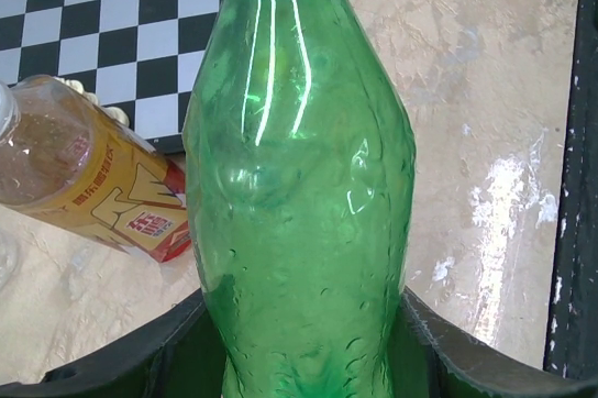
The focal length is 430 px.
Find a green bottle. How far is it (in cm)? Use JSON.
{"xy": [300, 141], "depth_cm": 8.3}
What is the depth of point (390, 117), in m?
0.091
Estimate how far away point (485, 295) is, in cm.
28.8
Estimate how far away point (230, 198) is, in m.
0.086
